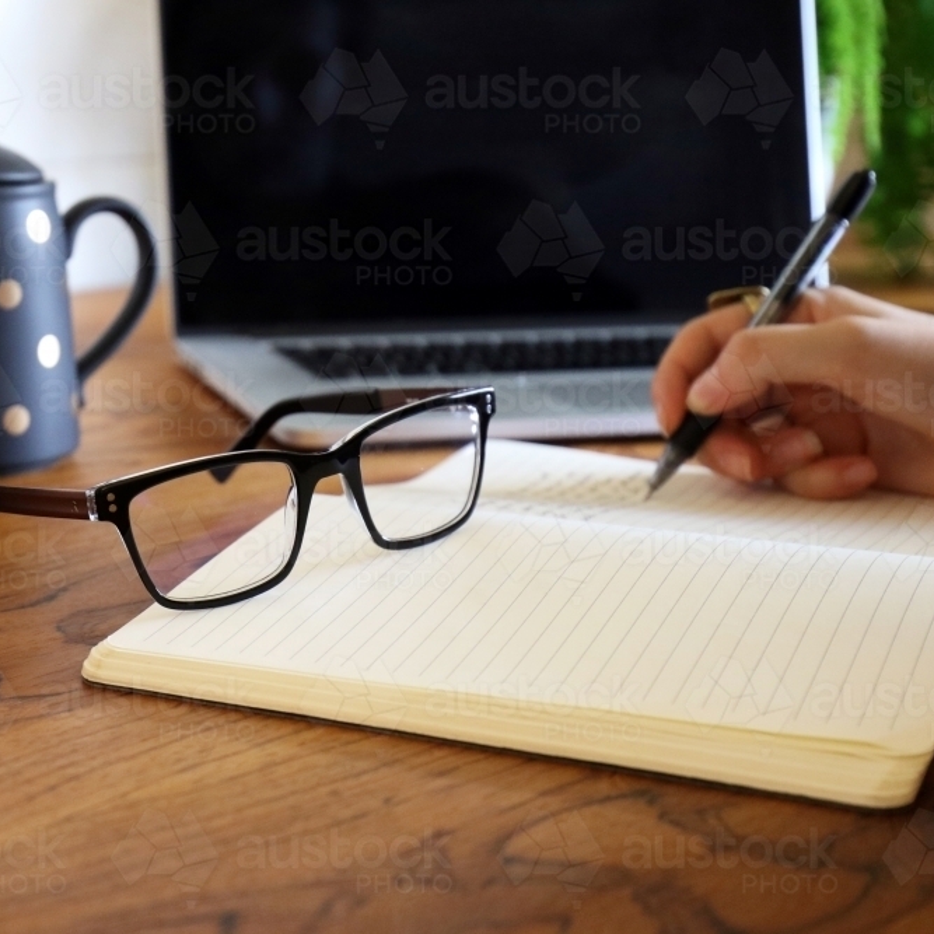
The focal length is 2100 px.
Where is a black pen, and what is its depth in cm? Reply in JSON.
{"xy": [776, 307], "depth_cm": 83.7}
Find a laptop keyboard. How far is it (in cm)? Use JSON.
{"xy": [474, 356], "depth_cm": 98.7}
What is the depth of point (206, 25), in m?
1.008
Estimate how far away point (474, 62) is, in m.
1.025
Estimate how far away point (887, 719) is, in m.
0.587
